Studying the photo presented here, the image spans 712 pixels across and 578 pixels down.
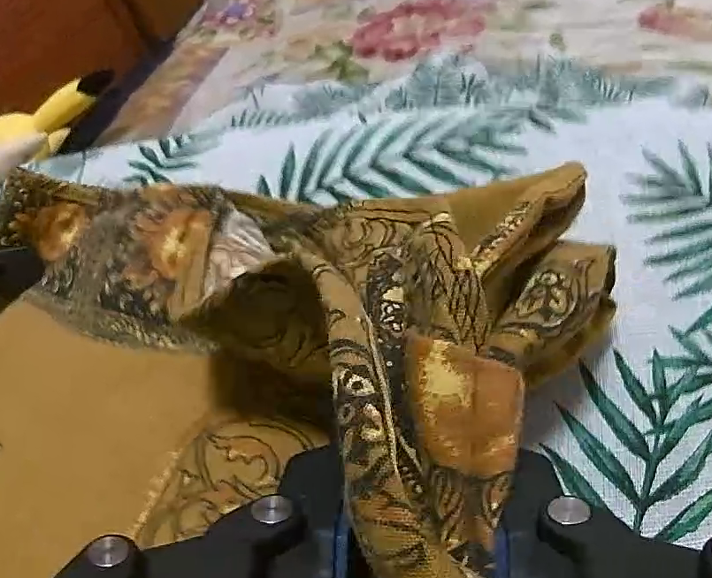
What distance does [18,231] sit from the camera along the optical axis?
0.746 ft

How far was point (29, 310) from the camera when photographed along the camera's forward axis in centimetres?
21.3

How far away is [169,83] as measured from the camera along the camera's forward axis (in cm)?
102.4

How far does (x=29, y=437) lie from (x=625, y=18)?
2.986 feet

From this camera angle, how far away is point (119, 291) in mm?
190

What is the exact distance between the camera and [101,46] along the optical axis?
1.131 m

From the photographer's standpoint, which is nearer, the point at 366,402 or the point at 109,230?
the point at 366,402

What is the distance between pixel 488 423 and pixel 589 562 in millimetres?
30

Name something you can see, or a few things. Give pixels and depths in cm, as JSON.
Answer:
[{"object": "yellow plush toy", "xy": [22, 120], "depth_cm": 77.5}, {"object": "floral blanket", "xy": [518, 15], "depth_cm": 81.4}]

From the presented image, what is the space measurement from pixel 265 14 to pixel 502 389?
4.145ft

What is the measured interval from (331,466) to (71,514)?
0.104 metres

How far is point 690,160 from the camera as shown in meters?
0.167

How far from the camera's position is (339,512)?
8.3 cm

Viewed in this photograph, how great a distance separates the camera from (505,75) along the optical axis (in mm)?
623

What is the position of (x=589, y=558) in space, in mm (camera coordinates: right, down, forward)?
(32, 39, 65)

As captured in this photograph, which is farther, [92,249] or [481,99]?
[481,99]

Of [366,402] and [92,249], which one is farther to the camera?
[92,249]

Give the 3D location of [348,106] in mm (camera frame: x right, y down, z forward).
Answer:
(-12, -228, 658)
